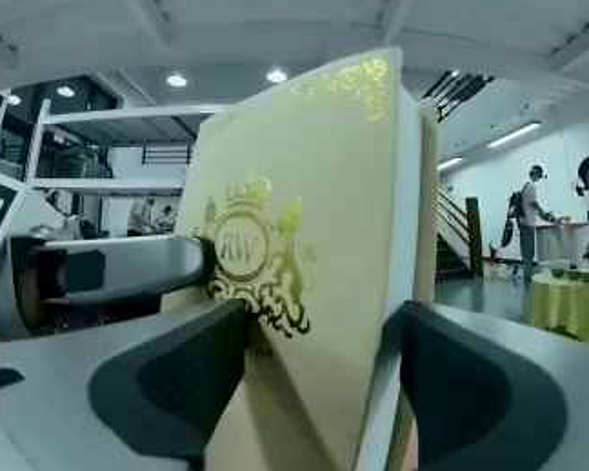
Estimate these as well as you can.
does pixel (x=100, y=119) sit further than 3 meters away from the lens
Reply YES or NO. NO
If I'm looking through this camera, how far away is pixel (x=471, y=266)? 3.82 meters
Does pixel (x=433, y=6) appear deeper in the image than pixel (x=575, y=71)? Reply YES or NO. NO
